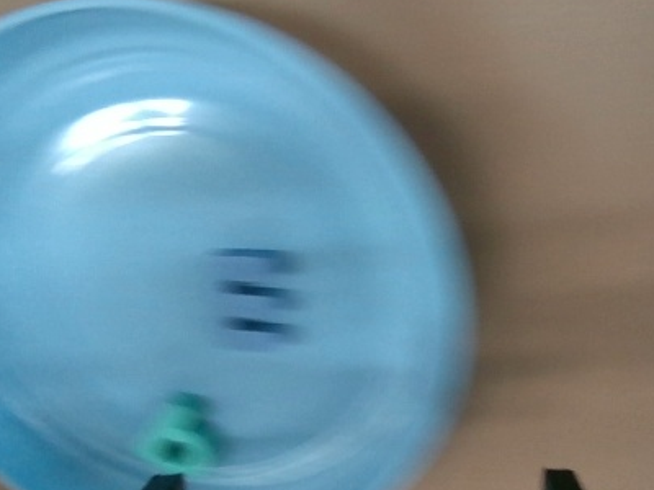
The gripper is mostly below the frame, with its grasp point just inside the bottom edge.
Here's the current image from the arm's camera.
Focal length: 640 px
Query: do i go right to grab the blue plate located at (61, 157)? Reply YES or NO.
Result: NO
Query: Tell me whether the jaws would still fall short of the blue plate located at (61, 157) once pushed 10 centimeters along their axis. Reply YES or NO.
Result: NO
